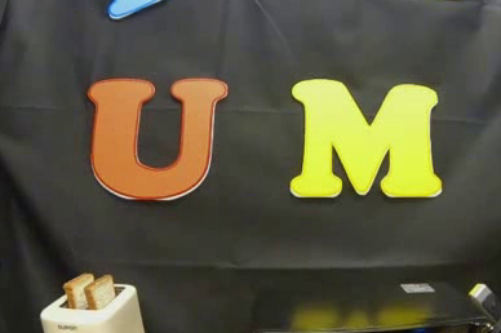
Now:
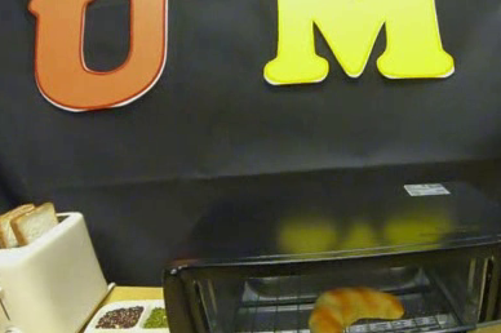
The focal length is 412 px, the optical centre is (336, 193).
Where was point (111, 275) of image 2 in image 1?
out of view
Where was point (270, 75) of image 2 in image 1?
[295, 188]
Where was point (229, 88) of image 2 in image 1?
[260, 196]
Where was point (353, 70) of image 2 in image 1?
[361, 189]
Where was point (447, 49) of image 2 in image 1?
[437, 173]
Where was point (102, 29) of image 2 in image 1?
[155, 128]
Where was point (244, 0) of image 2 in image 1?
[278, 120]
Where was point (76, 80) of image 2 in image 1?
[129, 171]
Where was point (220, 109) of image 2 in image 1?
[252, 212]
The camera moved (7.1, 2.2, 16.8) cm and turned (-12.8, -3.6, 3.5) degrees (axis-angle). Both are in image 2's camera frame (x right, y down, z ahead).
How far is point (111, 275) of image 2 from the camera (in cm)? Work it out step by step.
Match in image 1: out of view, so can't triangulate
Depth by eye ≈ 64.8 cm
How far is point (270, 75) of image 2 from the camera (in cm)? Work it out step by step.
Match in image 1: (295, 188)
Lens distortion: too large to triangulate
Depth by eye ≈ 63.4 cm
